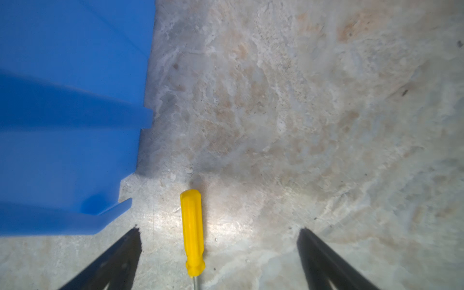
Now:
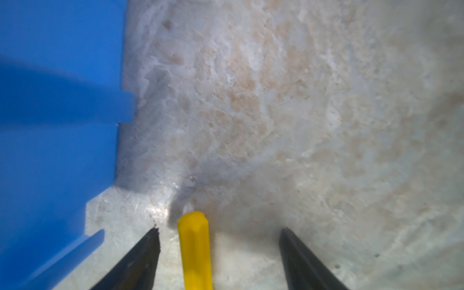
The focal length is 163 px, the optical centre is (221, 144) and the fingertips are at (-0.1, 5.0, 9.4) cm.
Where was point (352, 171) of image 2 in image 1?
[295, 160]
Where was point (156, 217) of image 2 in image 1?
[165, 195]
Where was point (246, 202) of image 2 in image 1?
[227, 183]
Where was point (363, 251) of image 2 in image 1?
[306, 216]
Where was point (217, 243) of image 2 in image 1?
[207, 213]
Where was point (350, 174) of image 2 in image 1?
[293, 162]
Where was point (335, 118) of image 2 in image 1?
[282, 126]
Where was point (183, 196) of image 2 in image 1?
[184, 180]
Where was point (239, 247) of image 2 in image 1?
[223, 216]
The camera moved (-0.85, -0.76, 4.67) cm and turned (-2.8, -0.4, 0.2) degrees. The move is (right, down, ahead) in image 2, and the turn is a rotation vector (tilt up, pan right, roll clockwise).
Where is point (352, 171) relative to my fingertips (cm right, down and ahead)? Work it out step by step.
In image 1: (295, 160)
Lens distortion: small
With the camera's turn undone = (295, 160) rotated by (2.8, 0.4, -0.2) degrees = (296, 152)
Shift in x = 296 - 352 = -56 px
Pixels from centre = 296 - 221 = 75 px
Depth = (focal length * move right - pixels from centre * move ahead) / shift = (163 * (-0.85) - 75 * 4.67) / (-56) = (-138.55 - 350.25) / (-56) = -488.8 / (-56) = 8.7 cm
Right of the camera ≈ 7.1 cm
Down from the camera ≈ 1.3 cm
From the fingertips = (right, down, depth) - fingertips = (7.1, 1.3, 8.7) - (-0.1, 5.0, 9.4) = (7.2, -3.7, -0.7) cm
Between the fingers? no
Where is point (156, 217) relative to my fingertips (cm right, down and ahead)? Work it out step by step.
In image 1: (165, 195)
Lens distortion: small
With the camera's turn undone = (165, 195) rotated by (2.8, 0.4, -0.2) degrees = (167, 186)
Shift in y = 186 - 217 = -31 px
Pixels from centre = 186 - 144 = 42 px
Depth = (focal length * move down - pixels from centre * move ahead) / shift = (163 * (-0.76) - 42 * 4.67) / (-31) = (-123.88 - 196.14) / (-31) = -320.02 / (-31) = 10.3 cm
Right of the camera ≈ -4.0 cm
Down from the camera ≈ 4.3 cm
From the fingertips = (right, down, depth) - fingertips = (-4.0, 4.3, 10.3) - (-0.1, 5.0, 9.4) = (-3.9, -0.7, 0.9) cm
Between the fingers? maybe
